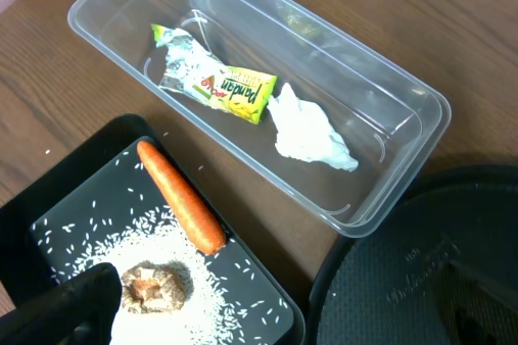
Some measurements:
Facing the camera, which way do I nudge the tissue so it gets nearer the carrot, my right or left?
1. right 2. left
1
Which of the tissue or the yellow-green wrapper leaves more empty space between itself and the bottom of the image?
1. the tissue 2. the yellow-green wrapper
2
Which way, right or left in the image, would the tissue be shoved if the carrot were pushed straight into it?
1. right 2. left
1
